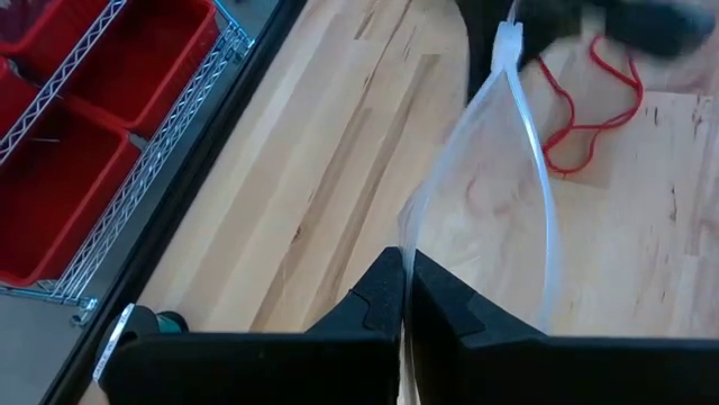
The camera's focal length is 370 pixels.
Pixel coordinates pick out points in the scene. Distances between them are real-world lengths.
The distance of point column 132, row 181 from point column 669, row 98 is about 1.554 m.
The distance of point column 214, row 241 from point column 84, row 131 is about 1.316 m.
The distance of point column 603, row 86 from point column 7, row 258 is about 1.664 m.
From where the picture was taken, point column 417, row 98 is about 0.333 m away.
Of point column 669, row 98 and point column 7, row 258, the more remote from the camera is point column 7, row 258.
